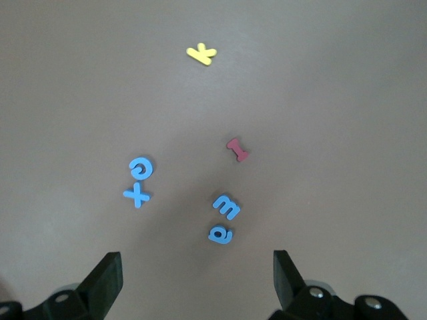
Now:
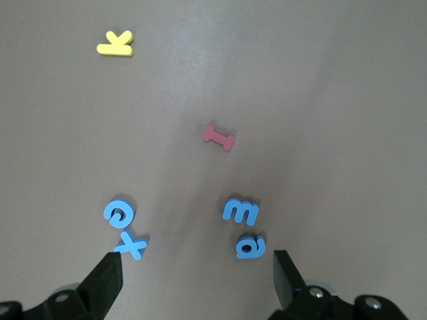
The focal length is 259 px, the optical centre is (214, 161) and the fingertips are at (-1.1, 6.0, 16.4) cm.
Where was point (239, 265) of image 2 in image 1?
[207, 244]
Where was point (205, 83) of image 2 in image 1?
[248, 107]
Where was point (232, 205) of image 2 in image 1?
[223, 200]
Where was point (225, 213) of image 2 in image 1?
[215, 202]
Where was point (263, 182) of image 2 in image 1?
[252, 193]
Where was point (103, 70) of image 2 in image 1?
[183, 65]
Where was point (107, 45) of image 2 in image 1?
[195, 50]
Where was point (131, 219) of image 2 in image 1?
[148, 176]
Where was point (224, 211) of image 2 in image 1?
[216, 201]
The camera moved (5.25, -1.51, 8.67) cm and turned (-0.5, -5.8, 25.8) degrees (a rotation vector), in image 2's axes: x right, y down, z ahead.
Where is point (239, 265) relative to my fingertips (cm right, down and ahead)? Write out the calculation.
Same point in image 1: (207, 244)
Lens distortion: small
Corrected for the turn = (207, 244) rotated by (0.5, 5.8, -25.8) degrees = (269, 231)
Disparity in y = 231 − 265 = -34 px
Pixels from centre = 231 − 161 = 70 px
Depth = (focal length × move down − pixels from centre × move ahead) / disparity = (259 × (-1.51) − 70 × 8.67) / (-34) = (-391.09 − 606.9) / (-34) = -997.99 / (-34) = 29.4 cm
Right of the camera = (x − centre x) × depth / focal length = (239 − 214) × 29.4 / 259 = 2.8 cm
Down from the camera = (y − centre y) × depth / focal length = (265 − 161) × 29.4 / 259 = 11.8 cm
Offset = (right, down, depth) − fingertips = (2.8, 11.8, 29.4) − (-1.1, 6.0, 16.4) = (3.9, 5.8, 13.0) cm
Is that point where the fingertips would close? no
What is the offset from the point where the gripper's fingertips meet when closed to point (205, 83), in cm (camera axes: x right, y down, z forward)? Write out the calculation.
Same point in image 1: (248, 107)
Lens distortion: small
Corrected for the turn = (248, 107) rotated by (0.5, 5.8, -25.8) degrees = (246, 89)
Disparity in x = 246 − 205 = 41 px
Pixels from centre = 246 − 214 = 32 px
Depth = (focal length × move right − pixels from centre × move ahead) / disparity = (259 × 5.25 − 32 × 8.67) / 41 = (1359.75 − 277.44) / 41 = 1082.31 / 41 = 26.4 cm
Right of the camera = (x − centre x) × depth / focal length = (205 − 214) × 26.4 / 259 = -0.9 cm
Down from the camera = (y − centre y) × depth / focal length = (83 − 161) × 26.4 / 259 = -8.0 cm
Offset = (right, down, depth) − fingertips = (-0.9, -8.0, 26.4) − (-1.1, 6.0, 16.4) = (0.2, -14.0, 10.0) cm
Is that point where the fingertips would close? no
